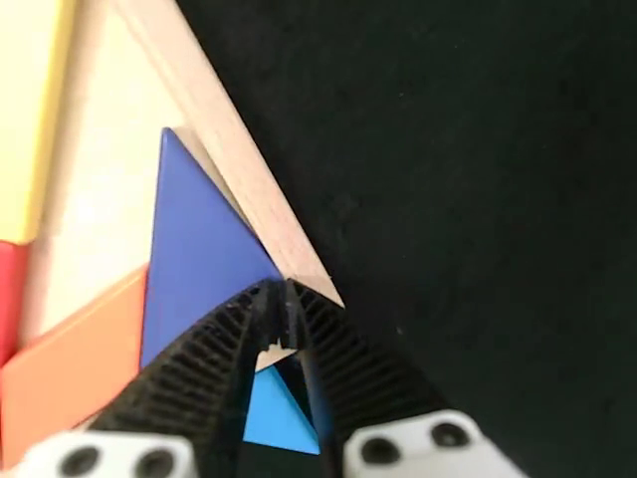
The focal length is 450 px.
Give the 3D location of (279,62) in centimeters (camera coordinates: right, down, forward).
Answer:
(-0.8, -4.1, 10.8)

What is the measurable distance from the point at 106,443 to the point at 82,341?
0.201 feet

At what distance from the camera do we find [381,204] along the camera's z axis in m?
0.12

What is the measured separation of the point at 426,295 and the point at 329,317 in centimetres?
3.6

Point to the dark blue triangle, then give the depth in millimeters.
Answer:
(198, 249), 120 millimeters

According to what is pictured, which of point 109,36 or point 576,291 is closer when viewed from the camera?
point 109,36

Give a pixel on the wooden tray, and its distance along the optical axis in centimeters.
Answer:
(228,138), 11.1 centimeters

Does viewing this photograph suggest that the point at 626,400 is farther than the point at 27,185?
Yes

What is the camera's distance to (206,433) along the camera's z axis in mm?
78

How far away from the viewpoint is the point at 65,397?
0.13 m

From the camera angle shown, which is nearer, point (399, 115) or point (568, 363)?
point (399, 115)

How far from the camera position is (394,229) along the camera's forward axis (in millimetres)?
124

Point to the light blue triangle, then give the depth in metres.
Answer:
[270, 410], 0.133 metres

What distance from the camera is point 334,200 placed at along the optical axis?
120mm

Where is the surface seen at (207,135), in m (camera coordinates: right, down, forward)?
(-0.026, -0.023, 0.110)

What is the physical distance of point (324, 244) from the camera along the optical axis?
0.12m

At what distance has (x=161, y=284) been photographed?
0.403 feet

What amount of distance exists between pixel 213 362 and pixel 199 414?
1.4cm

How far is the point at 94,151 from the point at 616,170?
0.454 ft

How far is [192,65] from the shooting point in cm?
10.6
